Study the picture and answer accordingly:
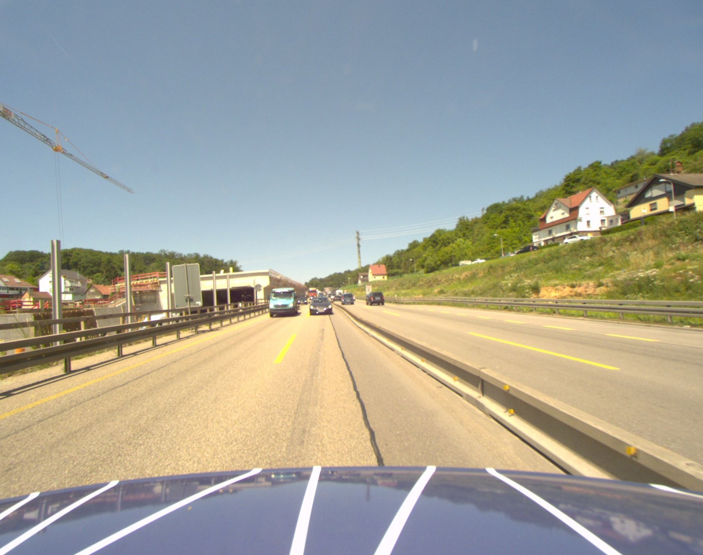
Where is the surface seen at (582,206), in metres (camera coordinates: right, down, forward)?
(46.88, -14.28, 76.31)

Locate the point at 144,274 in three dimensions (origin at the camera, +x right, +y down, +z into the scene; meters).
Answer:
(-36.72, -0.52, 56.04)

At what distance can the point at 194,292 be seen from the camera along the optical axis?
15042 millimetres

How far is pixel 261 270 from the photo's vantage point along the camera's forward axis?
57.0 m

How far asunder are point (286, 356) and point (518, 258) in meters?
61.5

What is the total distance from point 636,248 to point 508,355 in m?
35.6

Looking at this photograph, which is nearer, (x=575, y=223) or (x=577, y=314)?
(x=577, y=314)

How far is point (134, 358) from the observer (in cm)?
930

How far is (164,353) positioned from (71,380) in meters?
3.41

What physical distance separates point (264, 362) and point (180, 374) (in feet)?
6.74

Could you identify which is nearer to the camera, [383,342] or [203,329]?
[383,342]

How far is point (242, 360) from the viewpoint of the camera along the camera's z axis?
8683 millimetres

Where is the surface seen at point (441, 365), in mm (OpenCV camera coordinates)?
(1412, 1442, 5580)

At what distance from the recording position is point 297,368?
7503 millimetres

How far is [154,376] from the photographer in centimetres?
686

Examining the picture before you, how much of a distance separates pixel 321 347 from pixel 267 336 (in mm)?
4219

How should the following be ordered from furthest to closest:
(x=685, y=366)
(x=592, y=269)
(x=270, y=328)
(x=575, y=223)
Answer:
(x=575, y=223) → (x=592, y=269) → (x=270, y=328) → (x=685, y=366)

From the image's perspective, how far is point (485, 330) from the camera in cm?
1447

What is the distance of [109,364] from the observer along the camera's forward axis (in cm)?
845

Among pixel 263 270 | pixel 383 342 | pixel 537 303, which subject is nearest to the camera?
pixel 383 342

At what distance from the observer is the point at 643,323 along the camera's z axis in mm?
15035

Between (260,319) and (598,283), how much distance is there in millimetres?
23452
